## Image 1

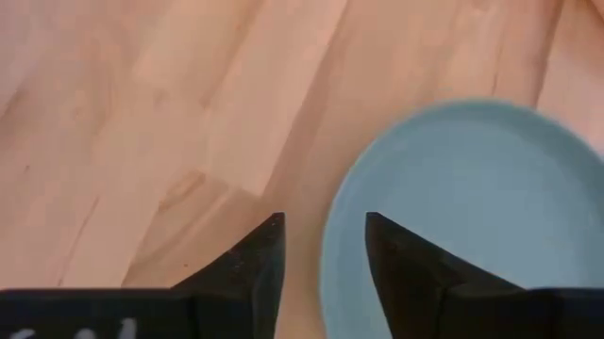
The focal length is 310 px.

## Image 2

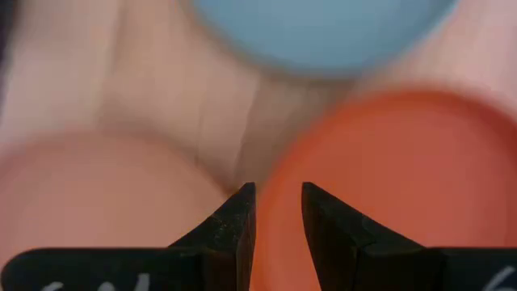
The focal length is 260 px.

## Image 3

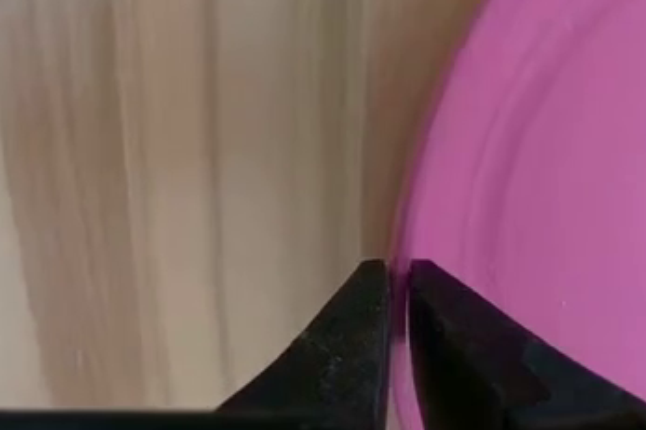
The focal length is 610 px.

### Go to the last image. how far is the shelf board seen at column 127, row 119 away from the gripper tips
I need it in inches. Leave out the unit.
3.5

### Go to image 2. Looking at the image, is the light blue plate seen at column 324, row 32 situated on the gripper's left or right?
right

